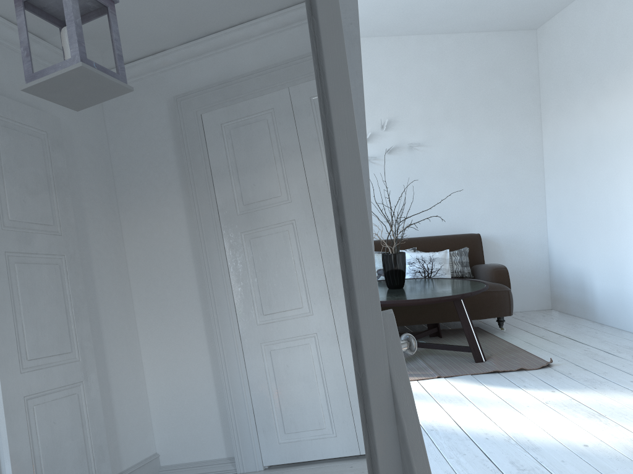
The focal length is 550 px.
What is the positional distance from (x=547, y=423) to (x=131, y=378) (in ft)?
8.43

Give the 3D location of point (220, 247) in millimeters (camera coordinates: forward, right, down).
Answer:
(561, -98, 1)

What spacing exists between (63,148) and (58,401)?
21 centimetres

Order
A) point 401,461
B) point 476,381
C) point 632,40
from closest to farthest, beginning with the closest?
point 401,461, point 476,381, point 632,40

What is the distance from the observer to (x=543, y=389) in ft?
10.2

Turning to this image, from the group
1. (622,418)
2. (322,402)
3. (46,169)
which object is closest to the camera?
(46,169)

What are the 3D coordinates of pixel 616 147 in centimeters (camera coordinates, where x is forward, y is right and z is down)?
(435, 238, -79)

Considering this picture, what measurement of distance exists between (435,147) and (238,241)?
5.10 meters

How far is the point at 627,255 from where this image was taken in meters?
4.31

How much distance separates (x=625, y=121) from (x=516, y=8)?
146 cm

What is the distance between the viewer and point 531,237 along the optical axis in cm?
552

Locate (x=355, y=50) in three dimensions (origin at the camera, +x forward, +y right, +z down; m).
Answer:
(1.27, 0.09, -0.46)

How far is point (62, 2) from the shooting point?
19.2 inches

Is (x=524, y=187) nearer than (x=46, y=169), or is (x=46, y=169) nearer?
(x=46, y=169)

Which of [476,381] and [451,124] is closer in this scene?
[476,381]

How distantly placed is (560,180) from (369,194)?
453cm

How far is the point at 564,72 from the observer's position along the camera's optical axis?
5.01 m

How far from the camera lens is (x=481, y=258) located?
205 inches

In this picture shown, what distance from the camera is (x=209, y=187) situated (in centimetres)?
56

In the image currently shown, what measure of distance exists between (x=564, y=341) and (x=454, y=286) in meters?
0.99

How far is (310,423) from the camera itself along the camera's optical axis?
61 centimetres

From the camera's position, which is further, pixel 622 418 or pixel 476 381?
pixel 476 381

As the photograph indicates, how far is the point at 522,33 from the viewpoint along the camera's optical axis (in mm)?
5447
